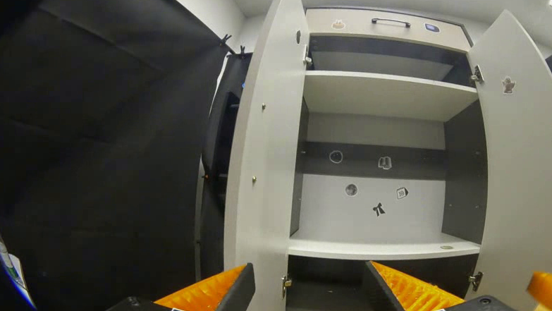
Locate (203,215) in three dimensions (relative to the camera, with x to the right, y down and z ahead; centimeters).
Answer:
(-42.4, 37.5, 120.1)

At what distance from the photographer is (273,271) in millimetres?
360

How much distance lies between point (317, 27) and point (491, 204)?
74.7cm

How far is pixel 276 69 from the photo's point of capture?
1.081ft

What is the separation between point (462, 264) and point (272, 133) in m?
0.63

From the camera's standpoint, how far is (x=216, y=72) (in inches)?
54.01

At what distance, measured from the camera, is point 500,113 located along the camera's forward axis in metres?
0.31

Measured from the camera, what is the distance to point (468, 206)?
44.0cm

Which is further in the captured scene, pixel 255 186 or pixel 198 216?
pixel 198 216

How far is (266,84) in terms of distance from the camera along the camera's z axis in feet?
0.97

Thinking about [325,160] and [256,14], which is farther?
[256,14]

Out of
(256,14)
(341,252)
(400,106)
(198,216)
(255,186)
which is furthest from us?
(256,14)

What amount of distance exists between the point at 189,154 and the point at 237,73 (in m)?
0.71

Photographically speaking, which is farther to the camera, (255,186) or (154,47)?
(154,47)

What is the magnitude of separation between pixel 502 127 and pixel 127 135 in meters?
1.21

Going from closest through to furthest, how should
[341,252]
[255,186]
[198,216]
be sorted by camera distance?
[255,186]
[341,252]
[198,216]

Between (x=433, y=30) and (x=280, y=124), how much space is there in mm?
638

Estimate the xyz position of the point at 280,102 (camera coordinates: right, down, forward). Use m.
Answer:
(0.006, -0.101, 0.369)

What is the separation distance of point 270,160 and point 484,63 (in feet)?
1.99

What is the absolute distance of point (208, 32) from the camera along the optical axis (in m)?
1.21

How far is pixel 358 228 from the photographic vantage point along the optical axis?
66.9cm

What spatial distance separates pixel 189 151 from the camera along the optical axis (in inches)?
44.82

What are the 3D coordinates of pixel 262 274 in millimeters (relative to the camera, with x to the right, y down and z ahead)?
(-29, 209, 308)
